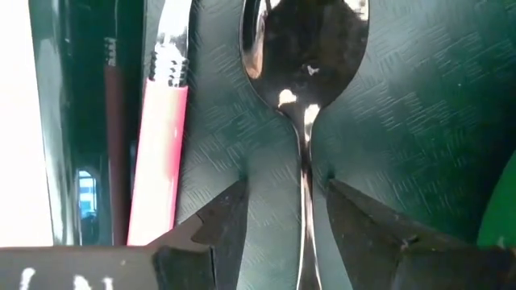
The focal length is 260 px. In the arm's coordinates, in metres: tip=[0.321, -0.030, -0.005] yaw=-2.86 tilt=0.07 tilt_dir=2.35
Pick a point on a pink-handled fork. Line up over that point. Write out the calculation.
Pink-handled fork: at (162, 153)
Going straight down, the gripper lands at: (283, 187)
Gap right in the image: about -0.046 m
Gap up in the image: about 0.021 m
Image right, in the arm's axes = (cos(yaw), sin(yaw)) = (cos(-2.86), sin(-2.86)) = (-0.961, -0.278)
Image up, in the arm's axes = (-sin(yaw), cos(yaw)) = (0.278, -0.961)
Move = gap right * image right + gap up * image up = -0.046 * (-0.961, -0.278) + 0.021 * (0.278, -0.961) = (0.050, -0.007) m
New position = tip + move = (0.321, -0.030) + (0.050, -0.007) = (0.371, -0.037) m
Distance to move = sqrt(0.050^2 + (-0.007)^2) = 0.050 m
Lined up to begin with (within 0.02 m)? 0.050 >= 0.02, so no
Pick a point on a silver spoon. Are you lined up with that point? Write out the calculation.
Silver spoon: at (305, 47)
Going straight down, the gripper lands at: (283, 187)
Gap right in the image: about 0.005 m
Gap up in the image: about 0.057 m
Image right, in the arm's axes = (cos(yaw), sin(yaw)) = (cos(-2.86), sin(-2.86)) = (-0.961, -0.278)
Image up, in the arm's axes = (-sin(yaw), cos(yaw)) = (0.278, -0.961)
Move = gap right * image right + gap up * image up = 0.005 * (-0.961, -0.278) + 0.057 * (0.278, -0.961) = (0.011, -0.056) m
New position = tip + move = (0.321, -0.030) + (0.011, -0.056) = (0.332, -0.086) m
Distance to move = sqrt(0.011^2 + (-0.056)^2) = 0.057 m
Lined up (within 0.02 m)? 0.057 >= 0.02, so no
